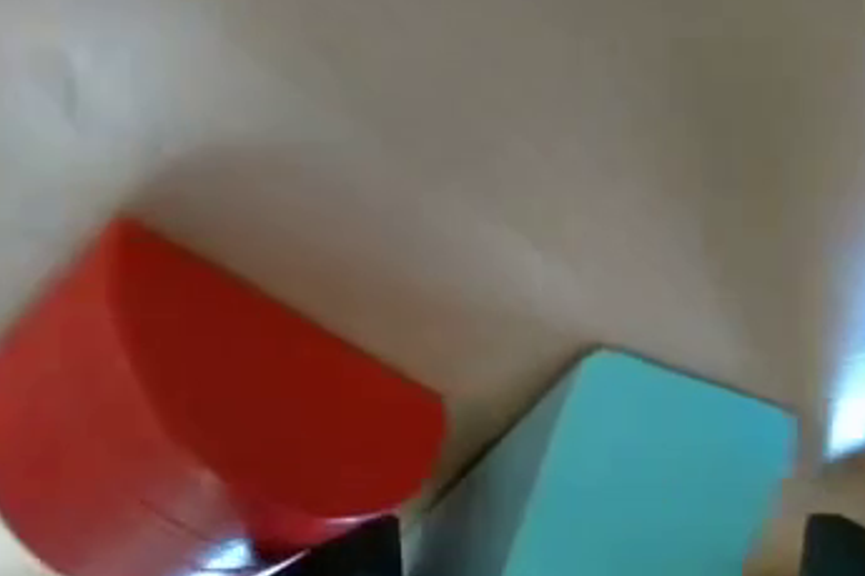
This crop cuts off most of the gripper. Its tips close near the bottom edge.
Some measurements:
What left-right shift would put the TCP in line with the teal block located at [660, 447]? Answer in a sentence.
The off-center distance of the teal block from the gripper centerline is 0.003m right.

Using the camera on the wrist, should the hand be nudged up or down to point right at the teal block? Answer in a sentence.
In this camera frame, the fingers aim at the teal block once they move up.

